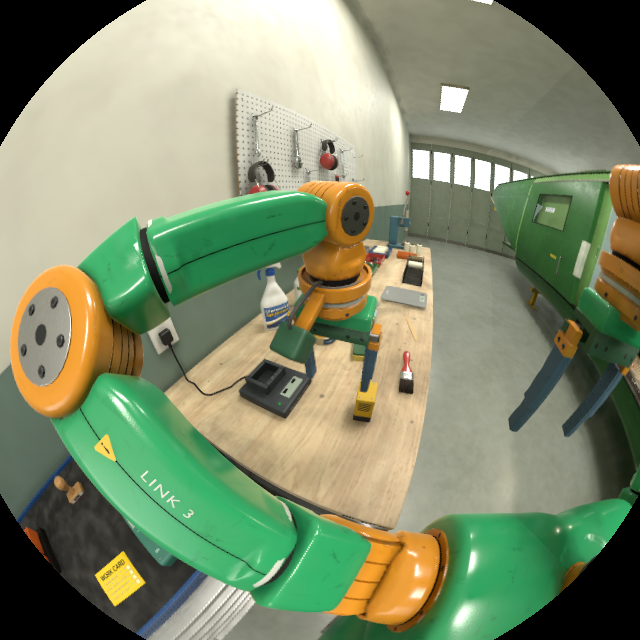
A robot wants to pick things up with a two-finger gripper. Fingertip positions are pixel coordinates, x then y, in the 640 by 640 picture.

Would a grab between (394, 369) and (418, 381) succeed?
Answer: Yes

